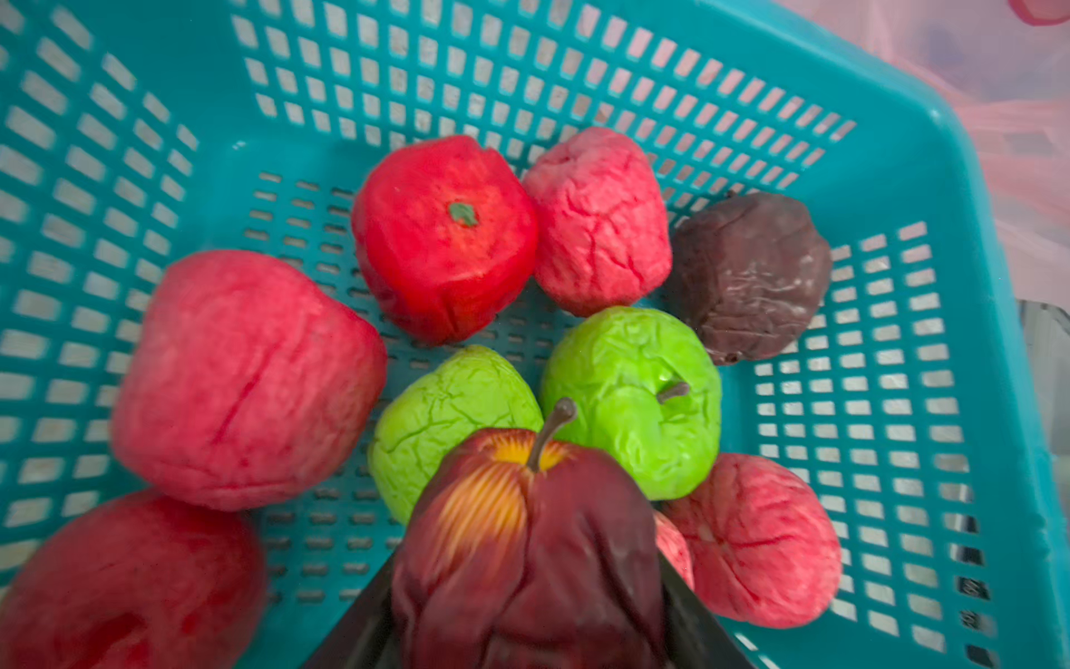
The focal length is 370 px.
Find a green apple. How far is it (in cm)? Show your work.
Location: (630, 363)
Edge pixels: (562, 340), (718, 446)
Apparent size = √((718 − 562)² + (446 − 340)²) = 189 px
Real size ≈ 7.1 cm
Depth = focal length × real size ÷ apparent size = 370 × 7.1 ÷ 189 = 13.9 cm
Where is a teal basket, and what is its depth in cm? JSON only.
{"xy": [202, 124], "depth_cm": 14.8}
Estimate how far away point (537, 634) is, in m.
0.060
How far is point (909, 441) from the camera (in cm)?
16.1
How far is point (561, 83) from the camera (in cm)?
15.1
